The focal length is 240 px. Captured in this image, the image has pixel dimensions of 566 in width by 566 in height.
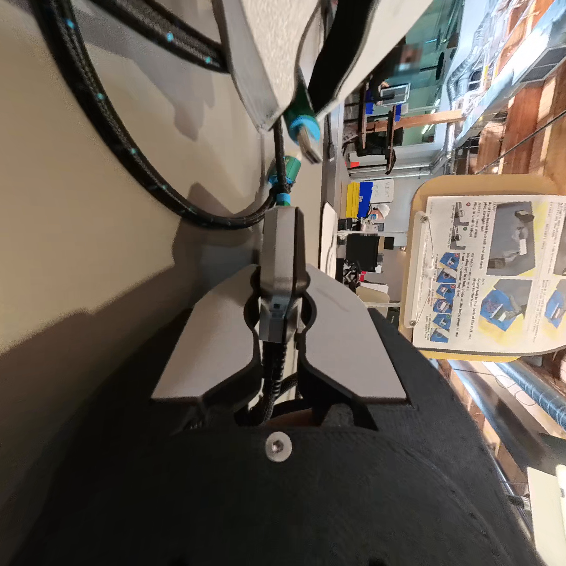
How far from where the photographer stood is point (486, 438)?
13.603 feet

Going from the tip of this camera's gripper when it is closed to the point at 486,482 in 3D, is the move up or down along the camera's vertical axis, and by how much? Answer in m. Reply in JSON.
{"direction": "down", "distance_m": 0.049}

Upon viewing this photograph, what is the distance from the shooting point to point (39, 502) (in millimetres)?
64

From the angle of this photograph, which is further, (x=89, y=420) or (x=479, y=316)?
(x=479, y=316)

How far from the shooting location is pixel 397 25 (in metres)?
0.072

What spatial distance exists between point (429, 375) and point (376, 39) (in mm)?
103

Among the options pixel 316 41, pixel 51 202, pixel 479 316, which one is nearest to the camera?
pixel 51 202

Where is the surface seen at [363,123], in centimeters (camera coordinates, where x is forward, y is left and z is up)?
(357.5, -121.4, 240.7)

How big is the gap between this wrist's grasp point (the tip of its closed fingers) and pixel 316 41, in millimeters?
303

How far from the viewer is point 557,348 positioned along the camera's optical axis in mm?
471

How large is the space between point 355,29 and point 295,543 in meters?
0.125

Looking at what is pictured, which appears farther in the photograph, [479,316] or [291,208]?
[479,316]

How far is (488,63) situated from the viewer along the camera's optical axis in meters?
4.694

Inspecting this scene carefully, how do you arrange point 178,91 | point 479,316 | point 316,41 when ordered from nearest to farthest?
point 178,91
point 316,41
point 479,316

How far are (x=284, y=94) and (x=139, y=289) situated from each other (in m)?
0.083

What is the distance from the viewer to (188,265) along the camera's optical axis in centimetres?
11.0

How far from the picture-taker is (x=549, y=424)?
2606mm

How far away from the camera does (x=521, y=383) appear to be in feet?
8.909

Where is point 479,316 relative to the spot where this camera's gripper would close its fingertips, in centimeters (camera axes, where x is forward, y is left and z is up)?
(29.3, -36.2, -7.0)

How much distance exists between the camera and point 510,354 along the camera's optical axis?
1.460 ft

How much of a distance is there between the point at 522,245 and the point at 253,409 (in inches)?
20.98

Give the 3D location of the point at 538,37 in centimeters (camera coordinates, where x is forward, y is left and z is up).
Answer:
(281.3, -302.3, 290.4)

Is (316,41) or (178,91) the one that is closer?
(178,91)

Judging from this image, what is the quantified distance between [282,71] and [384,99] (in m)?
3.931

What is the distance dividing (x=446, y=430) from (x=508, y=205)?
0.515 m

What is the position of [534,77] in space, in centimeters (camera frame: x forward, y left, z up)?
(309.1, -326.7, 266.9)

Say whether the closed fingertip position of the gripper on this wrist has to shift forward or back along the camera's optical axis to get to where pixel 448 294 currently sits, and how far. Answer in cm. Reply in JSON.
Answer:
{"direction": "forward", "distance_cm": 29.5}
